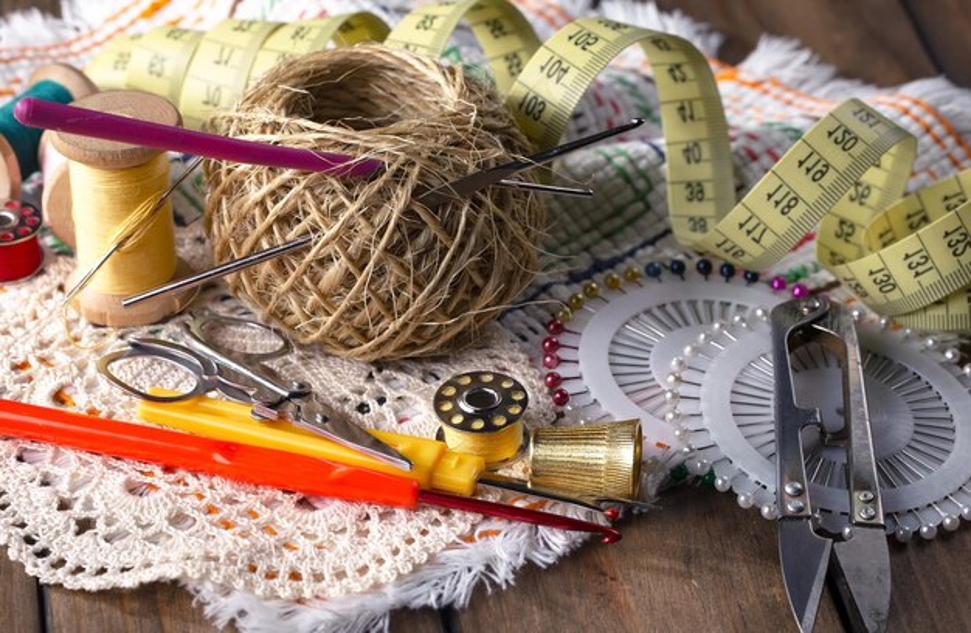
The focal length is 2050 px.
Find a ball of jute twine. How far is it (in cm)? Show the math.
Location: (374, 217)
Edges: (247, 93), (498, 311)
Apparent size = √((498 − 247)² + (311 − 93)²) = 332 px
Real size ≈ 8.2 cm
Depth = focal length × real size ÷ apparent size = 2050 × 8.2 ÷ 332 = 50.6 cm
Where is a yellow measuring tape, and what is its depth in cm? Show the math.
Location: (219, 58)
Edges: (92, 79), (387, 27)
Apparent size = √((387 − 92)² + (79 − 27)²) = 300 px
Real size ≈ 8.6 cm
Depth = focal length × real size ÷ apparent size = 2050 × 8.6 ÷ 300 = 58.8 cm
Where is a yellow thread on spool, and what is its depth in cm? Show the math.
Location: (121, 214)
Edges: (115, 90), (127, 326)
Apparent size = √((127 − 115)² + (326 − 90)²) = 236 px
Real size ≈ 6.0 cm
Depth = focal length × real size ÷ apparent size = 2050 × 6.0 ÷ 236 = 52.1 cm
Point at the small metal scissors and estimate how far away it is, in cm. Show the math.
Location: (247, 380)
Edges: (132, 340), (408, 461)
Apparent size = √((408 − 132)² + (461 − 340)²) = 301 px
Real size ≈ 7.3 cm
Depth = focal length × real size ÷ apparent size = 2050 × 7.3 ÷ 301 = 49.7 cm
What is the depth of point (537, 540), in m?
0.478
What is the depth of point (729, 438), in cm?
50.8
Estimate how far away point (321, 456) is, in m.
0.486
